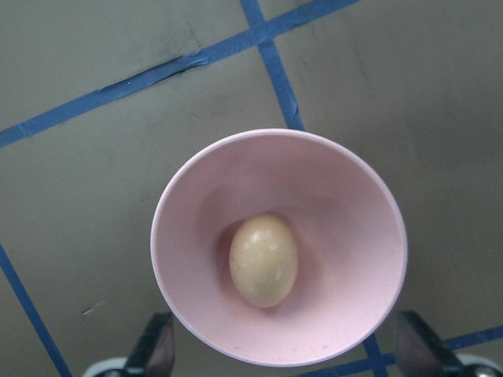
The gripper needs to line up with the small round pink plastic bowl near (295, 176); what side-to-side move does that take?
Answer: 0.5 inches right
If the hand keeps moving straight where it points, how far until the fingertips are level with the egg near (264, 253)?
A. 2.2 inches B. 4.5 inches C. 1.1 inches D. 0.5 inches
Answer: A
Q: Based on the wrist camera image, which vertical direction must the end effector shift to point directly at the egg near (264, 253)?
A. down B. up
Answer: B
How far in front of the end effector tip, along its axis, is the small round pink plastic bowl near (295, 176)?
A. 1.4 inches B. 2.9 inches C. 5.7 inches
Answer: B
Give the vertical distance between the gripper's pointing direction and the small round pink plastic bowl near (295, 176) in the hand-mounted camera view.
A. 2.3 inches up B. 2.3 inches down
Answer: A
